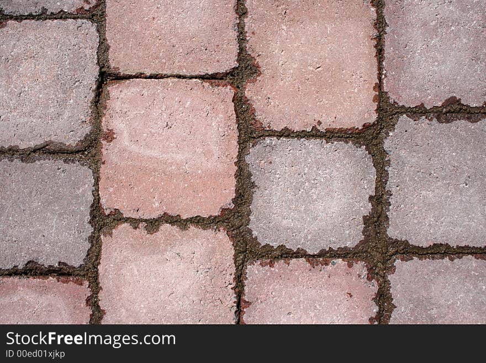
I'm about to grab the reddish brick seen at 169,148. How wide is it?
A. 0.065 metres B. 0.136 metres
B.
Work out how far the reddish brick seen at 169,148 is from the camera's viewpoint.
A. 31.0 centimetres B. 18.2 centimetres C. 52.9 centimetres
C.
